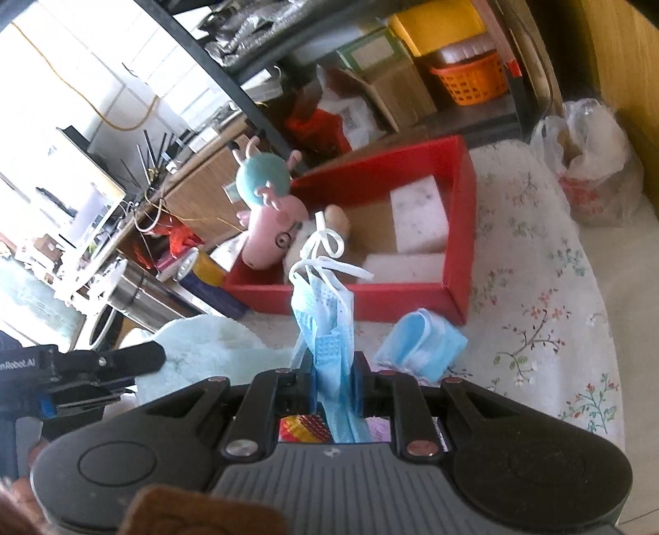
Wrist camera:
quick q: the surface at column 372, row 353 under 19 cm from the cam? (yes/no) no
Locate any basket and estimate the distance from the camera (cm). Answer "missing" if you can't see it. column 470, row 78, 54 cm
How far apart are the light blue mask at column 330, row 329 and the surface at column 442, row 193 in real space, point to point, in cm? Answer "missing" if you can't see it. 27 cm
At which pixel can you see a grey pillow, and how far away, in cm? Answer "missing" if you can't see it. missing
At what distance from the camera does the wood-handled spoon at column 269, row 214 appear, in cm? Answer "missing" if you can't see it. missing
